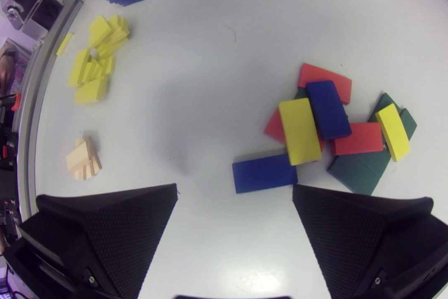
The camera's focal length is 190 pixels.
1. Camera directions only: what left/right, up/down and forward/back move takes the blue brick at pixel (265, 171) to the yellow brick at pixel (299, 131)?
Right: 2.2 cm, up: 2.6 cm, back: 0.5 cm.
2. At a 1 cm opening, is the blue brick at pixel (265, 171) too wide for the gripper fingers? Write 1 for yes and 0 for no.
1
